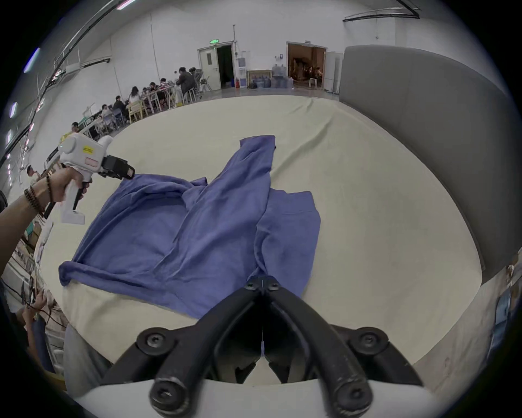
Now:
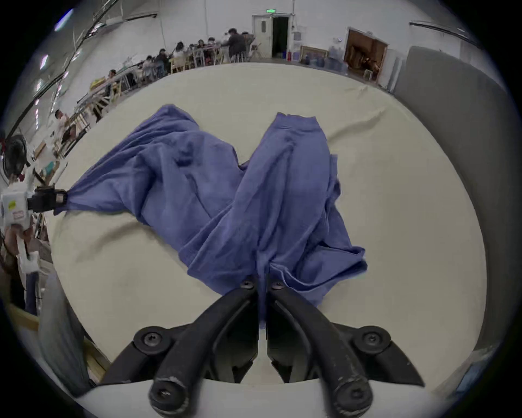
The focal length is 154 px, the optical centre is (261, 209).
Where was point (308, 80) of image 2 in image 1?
[260, 107]
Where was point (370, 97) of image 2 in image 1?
[317, 109]
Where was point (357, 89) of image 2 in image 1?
[304, 106]
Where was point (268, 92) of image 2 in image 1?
[230, 129]
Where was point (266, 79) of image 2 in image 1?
[224, 114]
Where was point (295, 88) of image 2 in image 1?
[251, 119]
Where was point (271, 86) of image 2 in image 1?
[231, 122]
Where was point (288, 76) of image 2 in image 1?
[243, 107]
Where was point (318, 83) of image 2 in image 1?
[270, 108]
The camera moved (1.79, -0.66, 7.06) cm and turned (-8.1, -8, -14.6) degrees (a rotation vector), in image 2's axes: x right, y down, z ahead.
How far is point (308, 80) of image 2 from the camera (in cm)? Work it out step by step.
In image 1: (260, 107)
Lens distortion: too large to triangulate
Estimated depth ≈ 48.1 cm
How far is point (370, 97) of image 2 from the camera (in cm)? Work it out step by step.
In image 1: (317, 109)
Lens distortion: too large to triangulate
Estimated depth ≈ 44.8 cm
